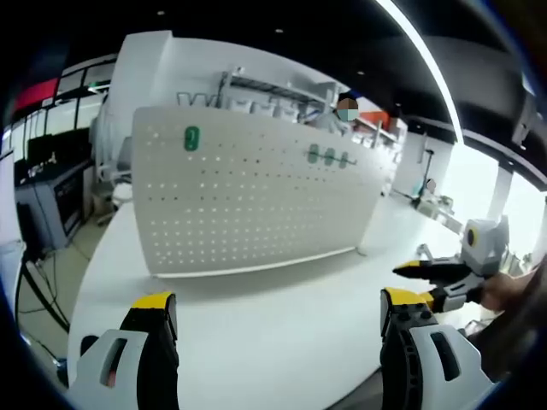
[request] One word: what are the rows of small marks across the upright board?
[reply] Holes
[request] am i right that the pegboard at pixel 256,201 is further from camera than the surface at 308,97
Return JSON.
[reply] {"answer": false}
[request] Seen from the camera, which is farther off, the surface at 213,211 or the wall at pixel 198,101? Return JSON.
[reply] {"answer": "wall at pixel 198,101"}
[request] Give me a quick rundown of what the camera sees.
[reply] A white board full of small holes stands upright on a white table, with a few green pieces attached to it. Black and white gripper fingers with yellow tips show at the bottom, and a similar device is at the right, apparently held by a hand. Behind are shelving, bright windows and a dark ceiling with a long strip light.
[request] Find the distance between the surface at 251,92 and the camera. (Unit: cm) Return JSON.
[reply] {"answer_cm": 235.3}
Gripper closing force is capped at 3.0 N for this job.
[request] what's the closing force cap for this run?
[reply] The closing force is capped at 3.0 N.
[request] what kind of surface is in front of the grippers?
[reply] It's a smooth white tabletop.
